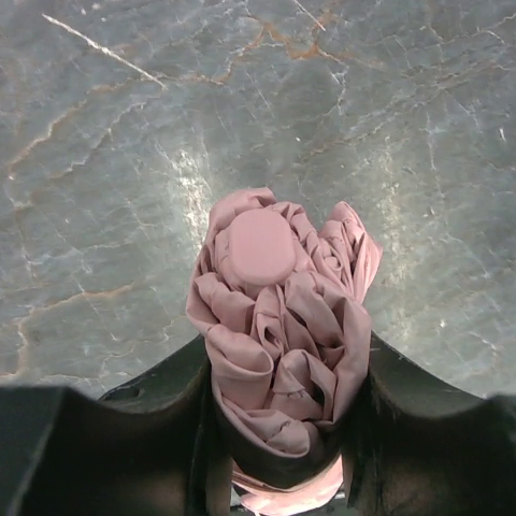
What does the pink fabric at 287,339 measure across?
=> Just about 0.043 metres.
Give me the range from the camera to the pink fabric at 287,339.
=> The camera is 0.094 metres from the pink fabric at 287,339.
